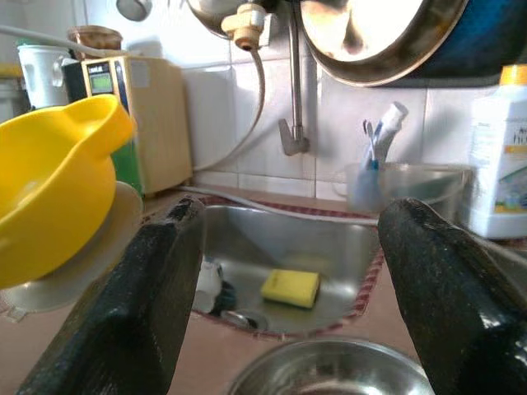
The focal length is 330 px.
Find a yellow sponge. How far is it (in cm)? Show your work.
Location: (291, 287)
Edges: (267, 280), (316, 291)
Span in pixels = √((316 − 267)² + (291 − 280)²) = 50 px
True span ≈ 9.4 cm
Distance from the camera = focal length × true span ÷ span in pixels = 330 × 9.4 ÷ 50 = 62.0 cm
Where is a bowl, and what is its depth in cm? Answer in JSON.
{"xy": [319, 365], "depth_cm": 22.9}
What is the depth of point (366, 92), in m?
0.580
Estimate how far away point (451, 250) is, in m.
0.067
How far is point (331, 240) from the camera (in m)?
0.583
